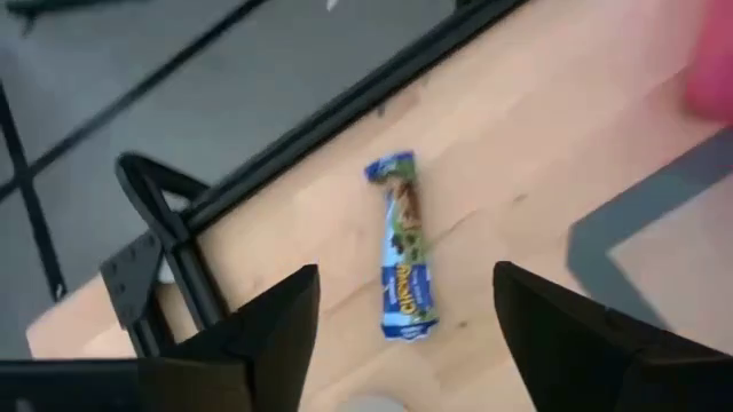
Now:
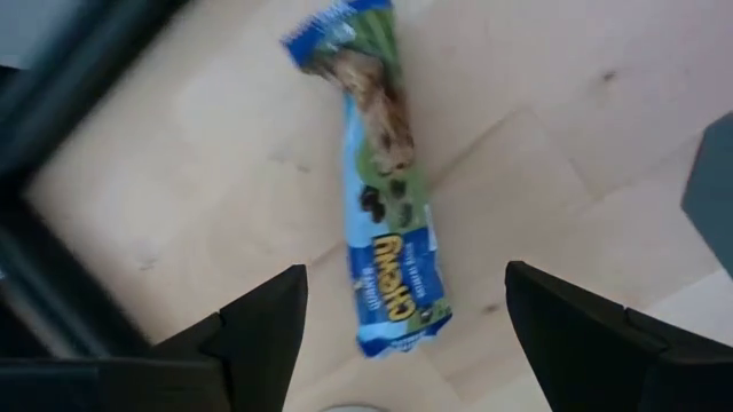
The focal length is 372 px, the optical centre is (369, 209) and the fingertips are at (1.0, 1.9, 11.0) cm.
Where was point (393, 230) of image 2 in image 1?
[407, 261]
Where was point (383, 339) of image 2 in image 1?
[396, 325]
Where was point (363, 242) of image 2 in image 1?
[391, 263]
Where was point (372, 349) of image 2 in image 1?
[389, 332]
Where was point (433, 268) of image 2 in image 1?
[428, 291]
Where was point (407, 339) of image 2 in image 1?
[410, 328]
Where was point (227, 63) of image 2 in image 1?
[329, 179]
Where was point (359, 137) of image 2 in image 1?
[394, 210]
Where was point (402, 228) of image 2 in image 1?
[412, 261]
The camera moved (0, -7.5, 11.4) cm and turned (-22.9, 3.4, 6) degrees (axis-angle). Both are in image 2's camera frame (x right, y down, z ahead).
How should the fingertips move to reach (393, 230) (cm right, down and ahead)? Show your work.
In image 1: (407, 261)
Lens distortion: small
Corrected for the turn = (407, 261) rotated by (22.9, -3.4, -6) degrees = (383, 107)
Parallax in y = 107 - 230 = -123 px
Pixels from centre = 107 - 209 = -102 px
Depth = (focal length * move down - pixels from centre * move ahead) / parallax = (372 * (-7.5) - (-102) * 11.4) / (-123) = (-2790 - (-1162.8)) / (-123) = -1627.2 / (-123) = 13.2 cm
Right of the camera = (x - centre x) * depth / focal length = (393 - 369) * 13.2 / 372 = 0.9 cm
Down from the camera = (y - centre y) * depth / focal length = (230 - 209) * 13.2 / 372 = 0.7 cm
Offset = (right, down, depth) - fingertips = (0.9, 0.7, 13.2) - (1.0, 1.9, 11.0) = (-0.1, -1.2, 2.2) cm
If I closed now, would that point be between the fingertips? no
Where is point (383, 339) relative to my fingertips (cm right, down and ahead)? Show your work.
In image 1: (396, 325)
Lens distortion: small
Corrected for the turn = (396, 325) rotated by (22.9, -3.4, -6) degrees = (377, 171)
Parallax in y = 171 - 339 = -168 px
Pixels from centre = 171 - 209 = -38 px
Depth = (focal length * move down - pixels from centre * move ahead) / parallax = (372 * (-7.5) - (-38) * 11.4) / (-168) = (-2790 - (-433.2)) / (-168) = -2356.8 / (-168) = 14.0 cm
Right of the camera = (x - centre x) * depth / focal length = (383 - 369) * 14.0 / 372 = 0.5 cm
Down from the camera = (y - centre y) * depth / focal length = (339 - 209) * 14.0 / 372 = 4.9 cm
Offset = (right, down, depth) - fingertips = (0.5, 4.9, 14.0) - (1.0, 1.9, 11.0) = (-0.5, 3.0, 3.0) cm
If I closed now, would that point be between the fingertips? no
